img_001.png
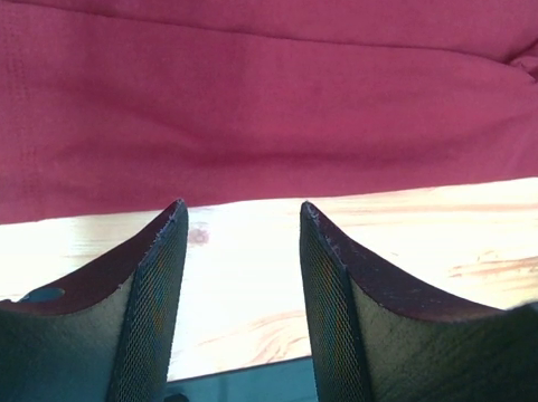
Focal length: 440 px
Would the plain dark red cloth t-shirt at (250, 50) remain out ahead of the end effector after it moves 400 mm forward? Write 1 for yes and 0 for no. 0
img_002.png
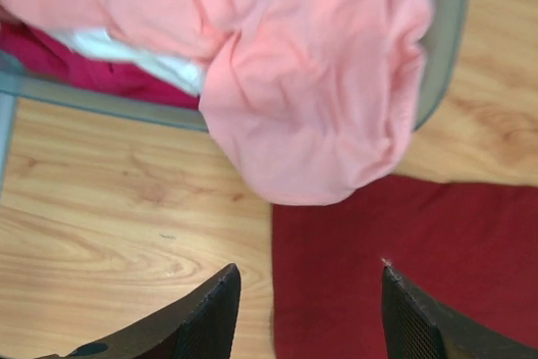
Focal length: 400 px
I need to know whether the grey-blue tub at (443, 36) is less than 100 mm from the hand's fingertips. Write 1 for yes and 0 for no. 0
